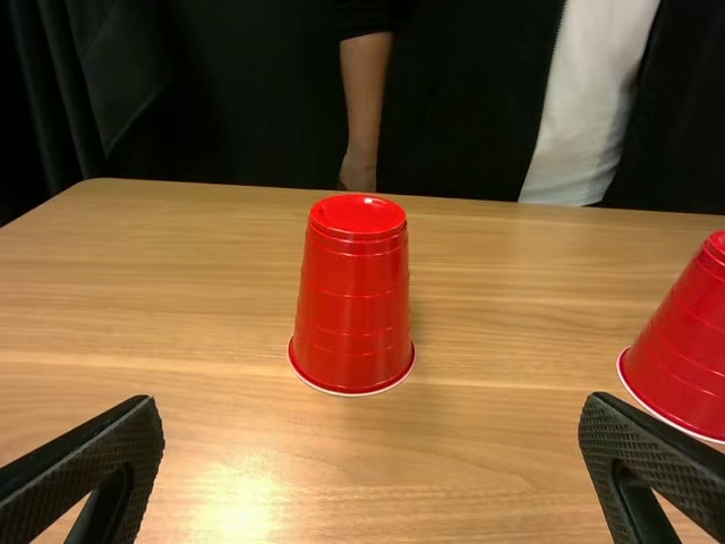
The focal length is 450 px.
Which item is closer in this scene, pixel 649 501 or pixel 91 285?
pixel 649 501

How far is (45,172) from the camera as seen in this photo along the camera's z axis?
0.663 meters

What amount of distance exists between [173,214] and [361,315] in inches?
13.58

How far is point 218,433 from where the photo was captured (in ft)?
0.870

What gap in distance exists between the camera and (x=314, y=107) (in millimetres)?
624

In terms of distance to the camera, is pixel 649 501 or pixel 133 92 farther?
pixel 133 92

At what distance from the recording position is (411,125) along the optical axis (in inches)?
24.73

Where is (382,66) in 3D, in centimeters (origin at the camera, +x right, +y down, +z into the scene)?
(2.2, -27.7, 60.0)

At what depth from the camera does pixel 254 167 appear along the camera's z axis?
670 mm

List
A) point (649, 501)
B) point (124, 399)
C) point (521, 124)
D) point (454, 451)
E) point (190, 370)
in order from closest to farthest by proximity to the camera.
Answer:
point (649, 501) → point (454, 451) → point (124, 399) → point (190, 370) → point (521, 124)

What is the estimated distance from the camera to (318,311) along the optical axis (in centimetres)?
28.0

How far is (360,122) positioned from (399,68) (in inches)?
3.51

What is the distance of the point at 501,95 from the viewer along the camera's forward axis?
595 millimetres

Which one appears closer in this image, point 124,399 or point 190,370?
point 124,399

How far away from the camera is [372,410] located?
0.287 metres

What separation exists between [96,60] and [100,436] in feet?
2.260

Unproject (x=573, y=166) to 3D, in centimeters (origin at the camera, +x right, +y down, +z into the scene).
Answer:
(29.9, -15.0, 63.6)

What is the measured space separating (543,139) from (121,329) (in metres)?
0.564

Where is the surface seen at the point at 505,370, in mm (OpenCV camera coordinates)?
(103, 74, 327)

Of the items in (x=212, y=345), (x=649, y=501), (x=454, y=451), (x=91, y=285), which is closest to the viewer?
(x=649, y=501)

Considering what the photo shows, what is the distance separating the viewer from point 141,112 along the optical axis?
626 mm

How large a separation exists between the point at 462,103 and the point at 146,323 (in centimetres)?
48.3

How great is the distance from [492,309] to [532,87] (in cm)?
35.6
